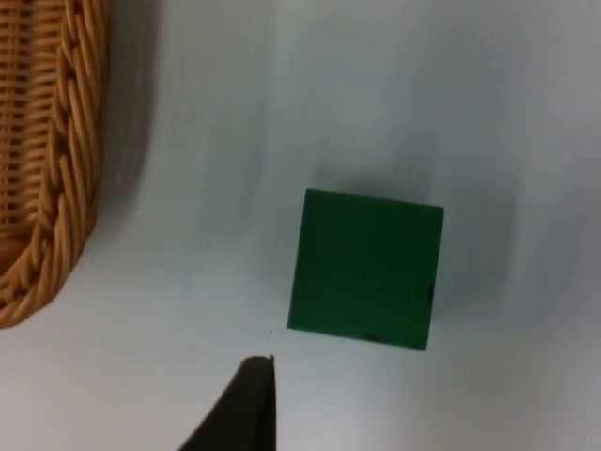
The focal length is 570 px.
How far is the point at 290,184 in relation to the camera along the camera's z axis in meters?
0.25

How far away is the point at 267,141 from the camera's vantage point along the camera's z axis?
0.829 feet

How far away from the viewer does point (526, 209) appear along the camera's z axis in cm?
24.3

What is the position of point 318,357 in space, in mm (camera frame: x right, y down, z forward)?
(8, 50, 247)

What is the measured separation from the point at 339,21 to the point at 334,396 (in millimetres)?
163

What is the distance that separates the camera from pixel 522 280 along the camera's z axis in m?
0.24

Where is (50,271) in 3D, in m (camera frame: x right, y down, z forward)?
(-0.083, 0.010, 0.191)

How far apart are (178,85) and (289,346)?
12.6 cm

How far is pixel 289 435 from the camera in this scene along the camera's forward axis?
246 millimetres

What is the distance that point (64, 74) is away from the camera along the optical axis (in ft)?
0.64

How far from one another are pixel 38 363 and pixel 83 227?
9.3cm

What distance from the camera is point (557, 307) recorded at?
24.0cm

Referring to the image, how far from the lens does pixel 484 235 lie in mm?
244

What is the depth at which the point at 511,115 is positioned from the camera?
24.5 cm

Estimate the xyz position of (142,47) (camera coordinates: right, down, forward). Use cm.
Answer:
(-7.1, -8.7, 25.9)

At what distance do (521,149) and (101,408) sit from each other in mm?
213

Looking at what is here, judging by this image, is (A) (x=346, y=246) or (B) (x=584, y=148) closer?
(A) (x=346, y=246)

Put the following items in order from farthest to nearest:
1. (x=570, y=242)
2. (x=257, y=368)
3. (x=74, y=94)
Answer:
(x=570, y=242), (x=74, y=94), (x=257, y=368)

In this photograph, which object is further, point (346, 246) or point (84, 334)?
point (84, 334)

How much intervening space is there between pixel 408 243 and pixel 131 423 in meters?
0.15

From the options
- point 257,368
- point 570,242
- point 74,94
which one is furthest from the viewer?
point 570,242

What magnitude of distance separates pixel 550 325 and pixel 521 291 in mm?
18
